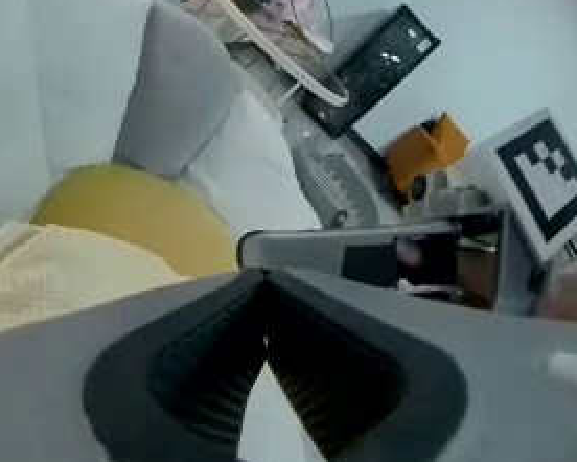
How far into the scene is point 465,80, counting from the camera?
Along the camera's viewing axis, point 465,80 is 7.7 ft out.
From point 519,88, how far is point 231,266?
A straight line from point 519,88 to point 231,266 would be 10.0 ft long.
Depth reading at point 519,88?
Point 519,88 lies at roughly 7.5 ft from the camera.
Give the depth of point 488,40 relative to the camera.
Measured from the camera, point 488,40 is 6.9 ft away.
